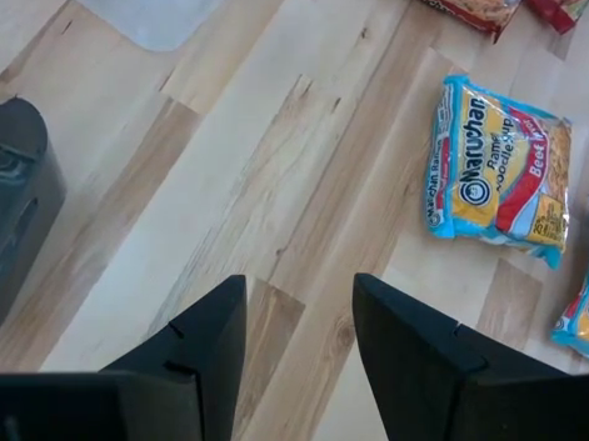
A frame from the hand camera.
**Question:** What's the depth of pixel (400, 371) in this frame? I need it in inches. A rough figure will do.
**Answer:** 3 inches.

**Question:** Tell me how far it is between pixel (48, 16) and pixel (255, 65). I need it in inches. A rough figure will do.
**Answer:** 6 inches.

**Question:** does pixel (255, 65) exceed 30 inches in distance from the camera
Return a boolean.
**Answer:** False

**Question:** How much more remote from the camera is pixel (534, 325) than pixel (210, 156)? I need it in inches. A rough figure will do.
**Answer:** 2 inches.

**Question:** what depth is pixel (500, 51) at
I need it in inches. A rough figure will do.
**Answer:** 16 inches.

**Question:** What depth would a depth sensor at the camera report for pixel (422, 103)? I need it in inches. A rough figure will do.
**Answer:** 14 inches.

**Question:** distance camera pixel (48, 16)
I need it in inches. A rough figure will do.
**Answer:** 11 inches.

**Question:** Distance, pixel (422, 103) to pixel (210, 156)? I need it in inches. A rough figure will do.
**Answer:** 8 inches.

